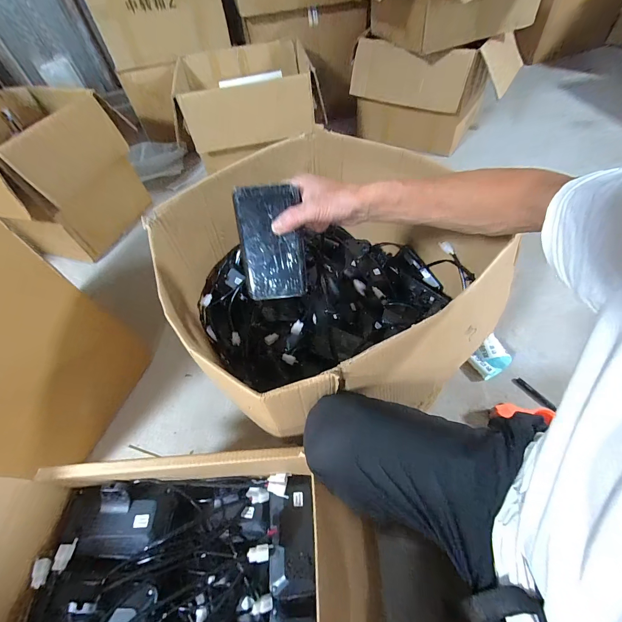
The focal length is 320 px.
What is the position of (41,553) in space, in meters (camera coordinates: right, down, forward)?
(-0.396, 0.359, 0.478)

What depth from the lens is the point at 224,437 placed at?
876mm

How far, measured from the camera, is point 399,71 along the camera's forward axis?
1333 mm

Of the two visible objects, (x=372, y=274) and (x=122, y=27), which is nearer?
(x=372, y=274)

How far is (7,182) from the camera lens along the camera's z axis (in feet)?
3.43

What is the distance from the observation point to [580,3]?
1.78 meters

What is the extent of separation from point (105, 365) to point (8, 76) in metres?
2.21

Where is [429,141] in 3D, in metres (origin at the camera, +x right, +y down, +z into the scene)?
(0.642, -0.914, 1.687)

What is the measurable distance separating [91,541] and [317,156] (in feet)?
2.94

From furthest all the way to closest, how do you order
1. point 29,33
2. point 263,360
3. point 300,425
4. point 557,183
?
point 29,33 > point 263,360 > point 300,425 > point 557,183

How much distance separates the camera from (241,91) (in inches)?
46.98

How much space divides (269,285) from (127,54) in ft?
5.60

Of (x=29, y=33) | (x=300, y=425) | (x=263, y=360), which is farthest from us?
(x=29, y=33)

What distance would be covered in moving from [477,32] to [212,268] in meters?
1.31

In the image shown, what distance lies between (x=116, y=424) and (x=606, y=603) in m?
1.09

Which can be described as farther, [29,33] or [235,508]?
[29,33]

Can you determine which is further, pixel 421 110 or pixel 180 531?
pixel 421 110

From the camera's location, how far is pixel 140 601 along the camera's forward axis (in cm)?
45.5

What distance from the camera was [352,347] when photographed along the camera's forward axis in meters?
0.79

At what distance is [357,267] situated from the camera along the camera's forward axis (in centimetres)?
89.2

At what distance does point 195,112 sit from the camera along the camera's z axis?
124.8 cm

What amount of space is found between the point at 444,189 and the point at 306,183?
186 millimetres

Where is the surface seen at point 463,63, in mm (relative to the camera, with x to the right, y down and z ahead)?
(625, -1003, 1268)
